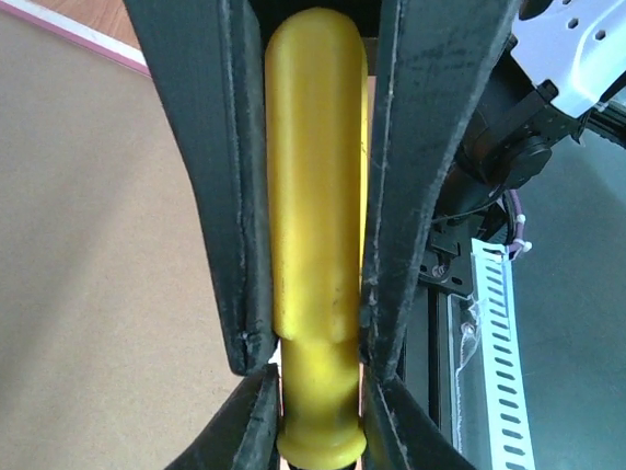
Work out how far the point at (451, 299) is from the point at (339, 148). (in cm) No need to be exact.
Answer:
32 centimetres
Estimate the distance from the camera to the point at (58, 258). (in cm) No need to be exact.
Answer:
26 centimetres
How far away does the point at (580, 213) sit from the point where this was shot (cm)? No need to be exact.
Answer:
52 centimetres
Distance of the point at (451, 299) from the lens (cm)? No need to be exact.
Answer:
36 centimetres
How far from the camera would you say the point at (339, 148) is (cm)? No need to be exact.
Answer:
7 centimetres
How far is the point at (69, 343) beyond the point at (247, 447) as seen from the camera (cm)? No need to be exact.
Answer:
17 centimetres
